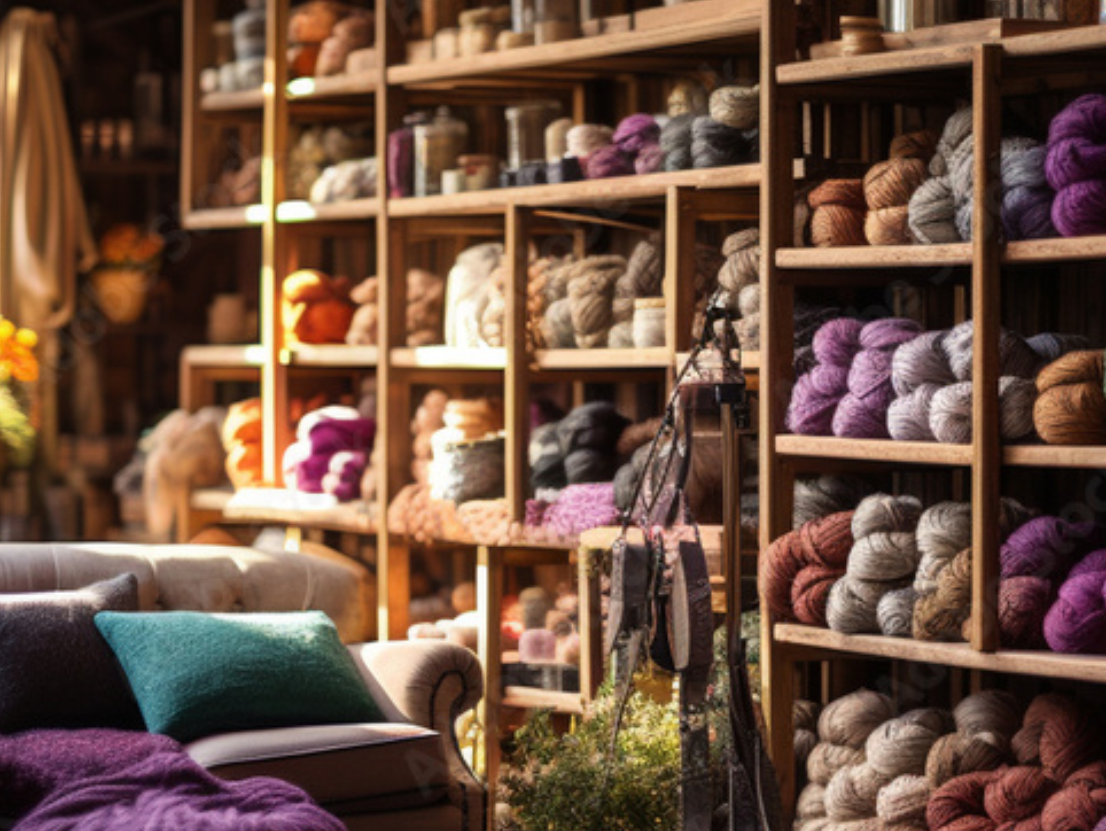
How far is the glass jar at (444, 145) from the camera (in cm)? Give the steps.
Edge pixels: (440, 106), (440, 192)
Physical size ≈ 22.7 cm
Size in pixels = 192 - 106 = 86 px
Focal length ≈ 2500 px
Distance = focal length * physical size / size in pixels = 2500 * 22.7 / 86 = 659.9 cm
